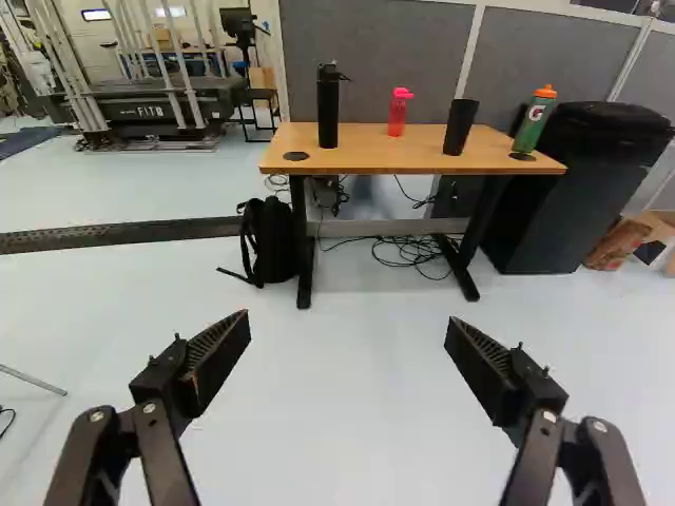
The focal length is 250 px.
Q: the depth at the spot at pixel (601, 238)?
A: 137.3 cm
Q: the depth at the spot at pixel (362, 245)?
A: 156.0 cm
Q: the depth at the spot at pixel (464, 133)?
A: 81.8 cm
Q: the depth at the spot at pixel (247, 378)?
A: 91.4 cm
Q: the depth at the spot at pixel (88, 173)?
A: 232.2 cm
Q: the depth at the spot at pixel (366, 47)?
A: 104.4 cm
